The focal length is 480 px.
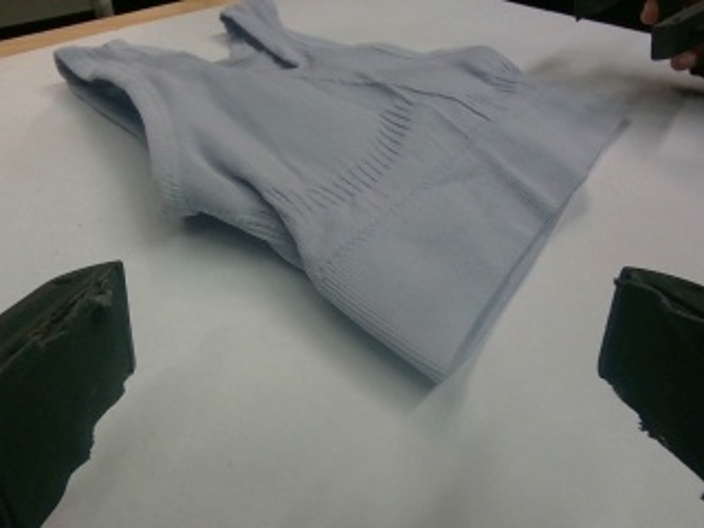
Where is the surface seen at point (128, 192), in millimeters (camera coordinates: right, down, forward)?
(-116, -37, 241)

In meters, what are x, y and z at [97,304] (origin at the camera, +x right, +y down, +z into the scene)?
(-0.041, 0.007, 0.074)

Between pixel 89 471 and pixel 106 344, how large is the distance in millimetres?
88

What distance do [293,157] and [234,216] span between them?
4.5 centimetres

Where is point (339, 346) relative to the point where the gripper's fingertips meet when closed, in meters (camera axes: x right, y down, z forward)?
(-0.007, 0.024, 0.069)

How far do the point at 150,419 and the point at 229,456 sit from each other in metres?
0.030

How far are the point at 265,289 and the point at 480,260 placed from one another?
0.098m

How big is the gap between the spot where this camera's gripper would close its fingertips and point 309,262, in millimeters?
70

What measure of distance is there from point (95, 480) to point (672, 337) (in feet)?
0.488

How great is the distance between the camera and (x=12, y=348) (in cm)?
5.9

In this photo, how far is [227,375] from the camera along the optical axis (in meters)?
0.168

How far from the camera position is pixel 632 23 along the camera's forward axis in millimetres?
550

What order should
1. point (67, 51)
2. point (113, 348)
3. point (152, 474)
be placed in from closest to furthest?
point (113, 348) → point (152, 474) → point (67, 51)

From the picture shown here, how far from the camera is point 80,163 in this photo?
0.255m

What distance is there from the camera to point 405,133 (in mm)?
250

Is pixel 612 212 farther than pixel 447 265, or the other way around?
pixel 612 212

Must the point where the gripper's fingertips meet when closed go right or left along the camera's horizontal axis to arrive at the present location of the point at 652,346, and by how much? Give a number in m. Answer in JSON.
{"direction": "right", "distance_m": 0.046}

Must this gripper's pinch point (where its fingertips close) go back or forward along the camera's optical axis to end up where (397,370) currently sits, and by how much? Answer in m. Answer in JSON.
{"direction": "forward", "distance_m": 0.064}

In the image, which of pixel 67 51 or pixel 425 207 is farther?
pixel 67 51

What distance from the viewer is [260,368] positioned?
6.76 inches

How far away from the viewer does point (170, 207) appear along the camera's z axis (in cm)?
20.1

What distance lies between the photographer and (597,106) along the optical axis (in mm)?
361

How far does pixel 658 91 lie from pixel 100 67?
424mm

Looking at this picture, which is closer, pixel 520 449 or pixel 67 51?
pixel 520 449

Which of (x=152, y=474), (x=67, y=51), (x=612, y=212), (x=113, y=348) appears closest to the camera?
(x=113, y=348)

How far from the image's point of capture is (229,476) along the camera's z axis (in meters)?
0.142

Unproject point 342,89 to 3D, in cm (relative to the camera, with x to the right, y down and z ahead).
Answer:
(-0.6, -9.5, 26.0)
